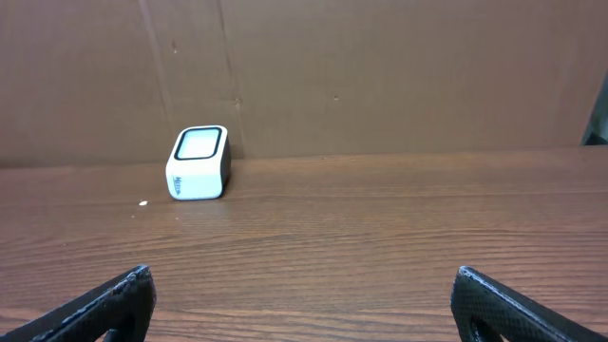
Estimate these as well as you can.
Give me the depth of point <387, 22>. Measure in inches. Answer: roughly 20.8 in
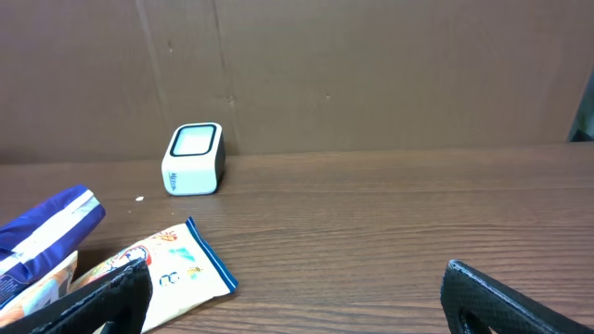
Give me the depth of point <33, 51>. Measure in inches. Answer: roughly 23.2 in
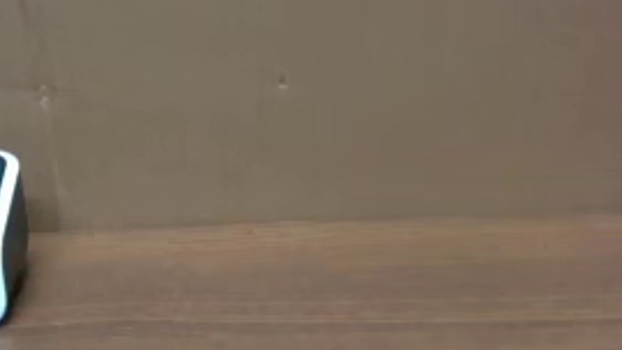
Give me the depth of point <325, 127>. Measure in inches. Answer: roughly 24.5 in
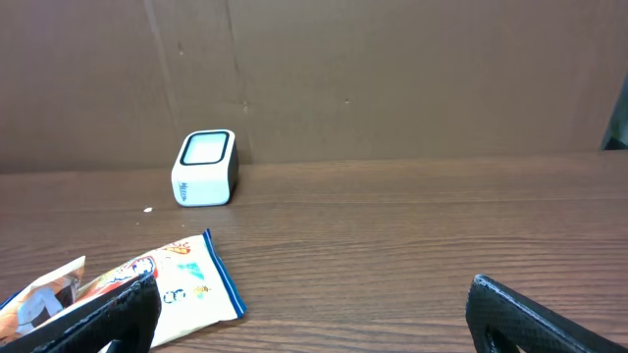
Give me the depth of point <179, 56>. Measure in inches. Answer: roughly 22.7 in
